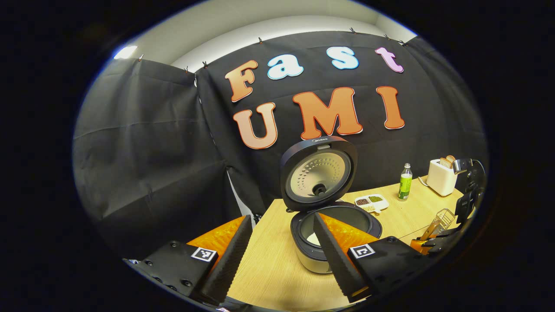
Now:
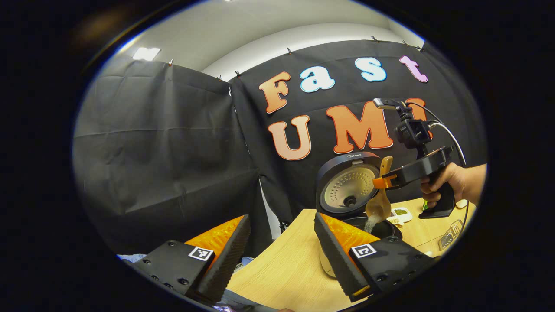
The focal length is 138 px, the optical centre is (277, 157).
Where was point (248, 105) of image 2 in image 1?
[214, 94]
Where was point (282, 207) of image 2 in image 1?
[253, 199]
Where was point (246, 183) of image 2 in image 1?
[213, 176]
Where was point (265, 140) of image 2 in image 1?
[230, 130]
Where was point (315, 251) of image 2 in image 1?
[290, 244]
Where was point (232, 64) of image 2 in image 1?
[201, 56]
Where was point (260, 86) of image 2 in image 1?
[226, 75]
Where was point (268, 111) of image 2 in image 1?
[233, 99]
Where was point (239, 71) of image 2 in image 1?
[207, 62]
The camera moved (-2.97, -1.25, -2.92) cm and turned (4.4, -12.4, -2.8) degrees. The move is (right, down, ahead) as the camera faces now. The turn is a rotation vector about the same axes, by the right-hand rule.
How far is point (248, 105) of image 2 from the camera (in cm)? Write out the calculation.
In image 1: (214, 94)
Lens distortion: too large to triangulate
Estimated depth ~ 110.9 cm
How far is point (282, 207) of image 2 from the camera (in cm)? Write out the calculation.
In image 1: (253, 199)
Lens distortion: too large to triangulate
Estimated depth ~ 117.3 cm
